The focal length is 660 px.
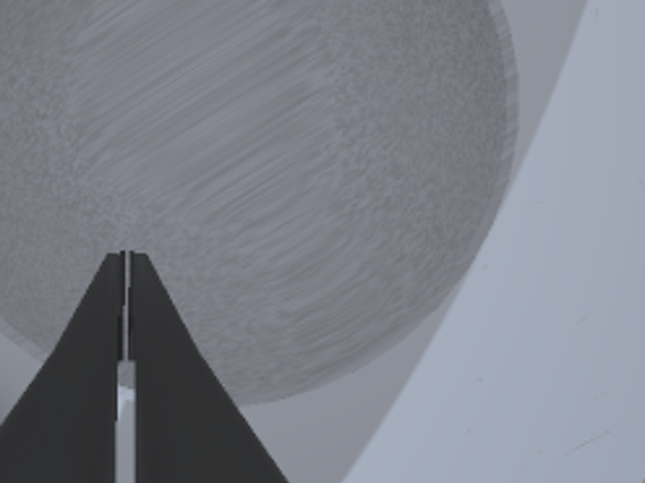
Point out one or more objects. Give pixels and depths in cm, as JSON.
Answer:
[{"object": "bowl", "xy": [215, 92], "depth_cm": 16.2}]

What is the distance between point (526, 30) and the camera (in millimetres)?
182

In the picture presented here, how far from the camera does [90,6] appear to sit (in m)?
0.14

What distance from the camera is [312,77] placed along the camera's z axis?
0.547 ft

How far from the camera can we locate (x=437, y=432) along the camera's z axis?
23.6 centimetres

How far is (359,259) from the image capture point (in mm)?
166

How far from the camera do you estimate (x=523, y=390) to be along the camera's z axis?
0.782ft

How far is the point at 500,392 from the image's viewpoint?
0.23 metres
